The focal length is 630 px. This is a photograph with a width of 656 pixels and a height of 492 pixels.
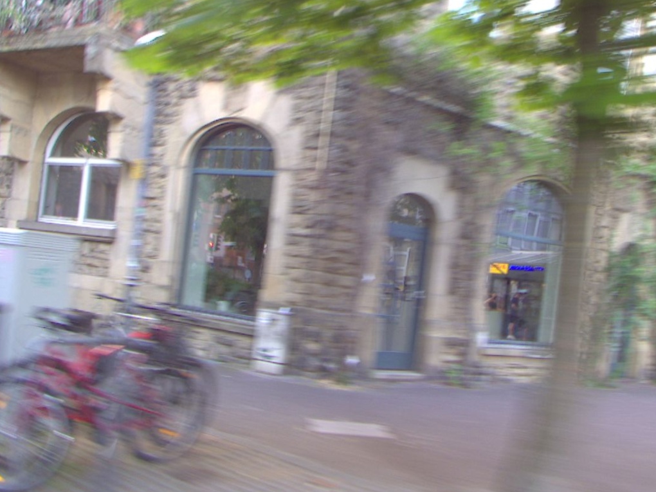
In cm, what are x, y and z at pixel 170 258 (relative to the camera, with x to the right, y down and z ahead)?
(-244, 20, 996)

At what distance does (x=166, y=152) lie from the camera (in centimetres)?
1016

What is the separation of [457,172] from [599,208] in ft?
21.6

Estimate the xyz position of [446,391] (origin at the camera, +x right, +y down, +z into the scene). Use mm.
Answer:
(1709, 2032, 9034)

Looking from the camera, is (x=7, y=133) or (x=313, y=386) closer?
(x=313, y=386)

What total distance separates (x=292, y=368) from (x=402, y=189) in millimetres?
2951

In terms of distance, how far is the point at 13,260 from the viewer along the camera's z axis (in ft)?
15.6

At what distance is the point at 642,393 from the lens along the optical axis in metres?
11.1

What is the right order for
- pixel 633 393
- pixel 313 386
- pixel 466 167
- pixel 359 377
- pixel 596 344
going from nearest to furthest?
pixel 596 344, pixel 313 386, pixel 359 377, pixel 466 167, pixel 633 393

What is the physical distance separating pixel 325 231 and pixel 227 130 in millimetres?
2411

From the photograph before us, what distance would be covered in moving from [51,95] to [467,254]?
7.72m

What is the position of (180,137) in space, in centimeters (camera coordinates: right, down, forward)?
(-229, -161, 1006)

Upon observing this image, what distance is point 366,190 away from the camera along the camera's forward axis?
885cm

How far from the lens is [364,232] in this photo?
28.7 feet

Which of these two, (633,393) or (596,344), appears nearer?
(596,344)

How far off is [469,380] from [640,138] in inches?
266

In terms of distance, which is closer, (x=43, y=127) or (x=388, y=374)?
(x=388, y=374)

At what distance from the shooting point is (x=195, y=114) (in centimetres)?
995

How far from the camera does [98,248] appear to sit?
35.0 ft

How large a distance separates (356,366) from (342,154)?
9.43 feet

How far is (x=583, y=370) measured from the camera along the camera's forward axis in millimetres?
3323

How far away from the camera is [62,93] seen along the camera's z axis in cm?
1144

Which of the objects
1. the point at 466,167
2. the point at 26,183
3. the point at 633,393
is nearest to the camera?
the point at 466,167
